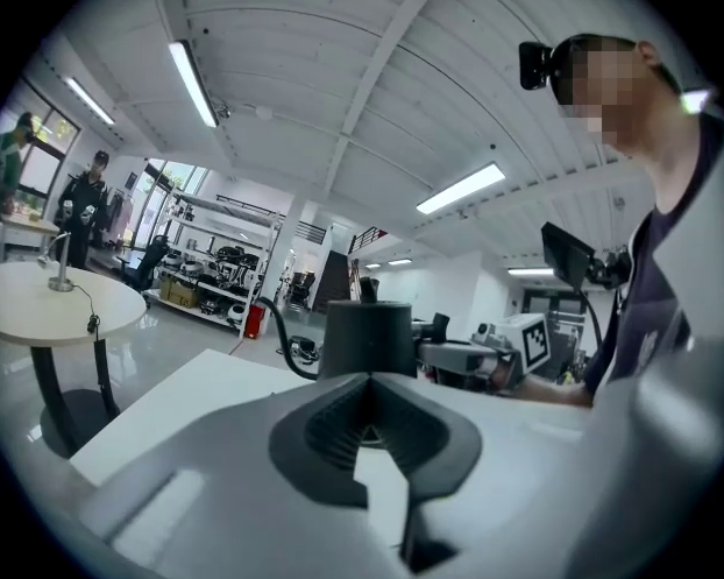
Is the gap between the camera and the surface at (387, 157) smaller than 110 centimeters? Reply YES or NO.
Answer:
NO
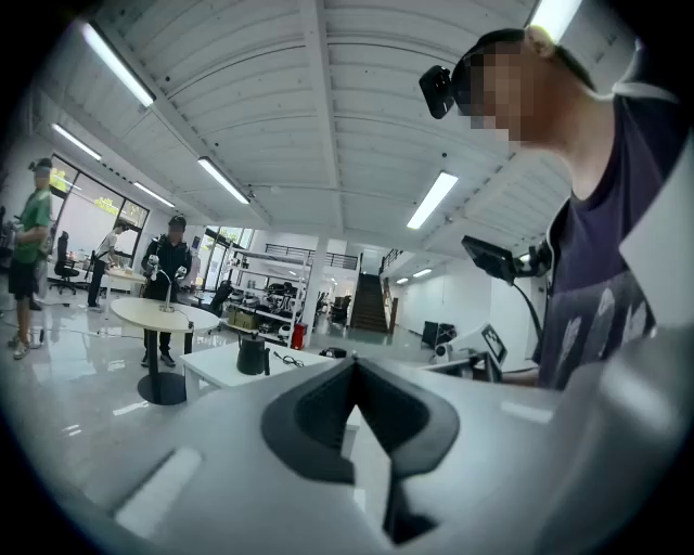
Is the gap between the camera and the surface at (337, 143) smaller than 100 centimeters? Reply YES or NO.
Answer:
NO
